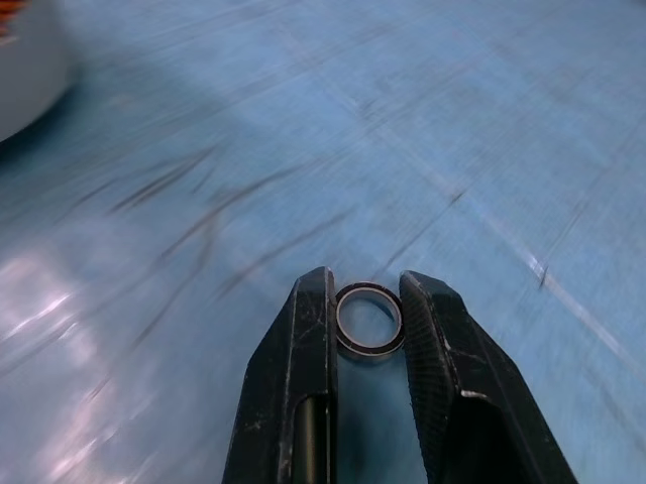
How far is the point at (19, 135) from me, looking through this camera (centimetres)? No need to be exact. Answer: approximately 12 cm
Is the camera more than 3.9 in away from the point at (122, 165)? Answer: yep
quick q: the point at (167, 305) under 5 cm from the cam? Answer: nope
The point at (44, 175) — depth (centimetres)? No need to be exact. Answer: approximately 12 cm
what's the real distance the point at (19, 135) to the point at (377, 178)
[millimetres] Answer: approximately 113 mm
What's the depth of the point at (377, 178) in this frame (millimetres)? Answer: approximately 140 mm
